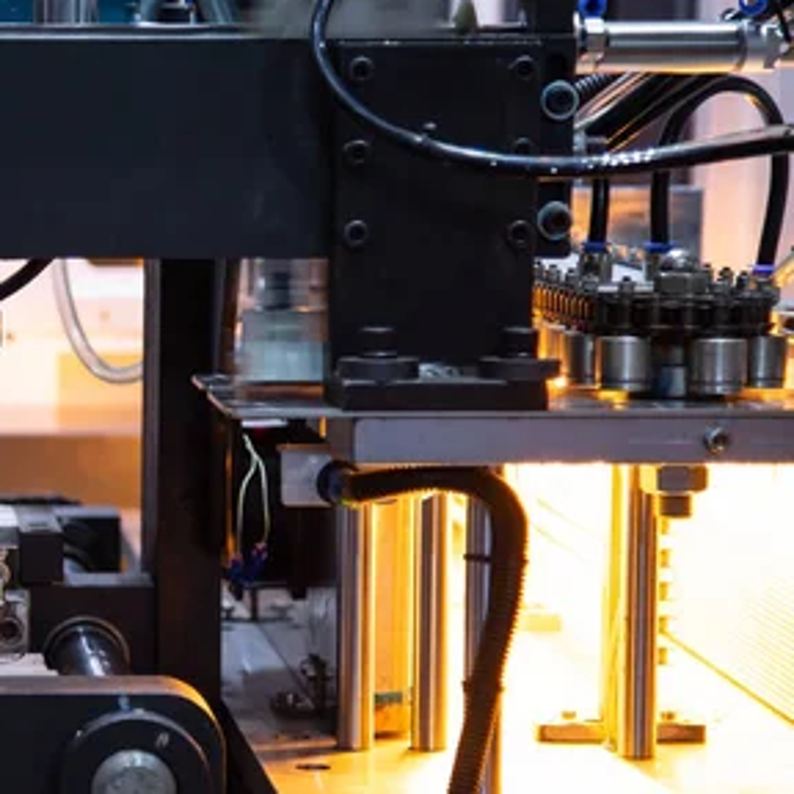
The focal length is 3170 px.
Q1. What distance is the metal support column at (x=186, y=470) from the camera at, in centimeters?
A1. 250.1 cm.

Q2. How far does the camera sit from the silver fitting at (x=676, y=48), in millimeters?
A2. 2227 mm.

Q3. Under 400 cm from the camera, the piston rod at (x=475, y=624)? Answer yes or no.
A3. Yes.

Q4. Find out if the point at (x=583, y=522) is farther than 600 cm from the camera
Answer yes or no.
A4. No.

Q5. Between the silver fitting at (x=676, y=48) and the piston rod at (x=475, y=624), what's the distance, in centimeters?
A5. 44.4 cm.

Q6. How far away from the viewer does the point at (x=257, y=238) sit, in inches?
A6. 86.2 in.

